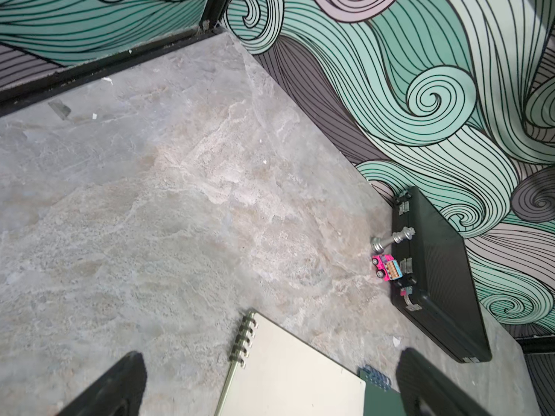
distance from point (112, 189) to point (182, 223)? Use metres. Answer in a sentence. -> The real-world distance between point (112, 189) and point (182, 223) is approximately 0.076 m.
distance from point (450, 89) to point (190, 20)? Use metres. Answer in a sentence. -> The real-world distance between point (450, 89) and point (190, 20) is approximately 0.502 m.
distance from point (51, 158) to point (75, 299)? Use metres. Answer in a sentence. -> The real-world distance between point (51, 158) and point (75, 299) is approximately 0.130 m.
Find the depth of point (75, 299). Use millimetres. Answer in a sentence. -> Seen from the camera, point (75, 299) lies at a depth of 201 mm.
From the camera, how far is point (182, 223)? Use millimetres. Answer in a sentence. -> The range from the camera to point (182, 223) is 283 mm.
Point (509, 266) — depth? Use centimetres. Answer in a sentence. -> From where the picture was taken, point (509, 266) is about 67.3 cm away.
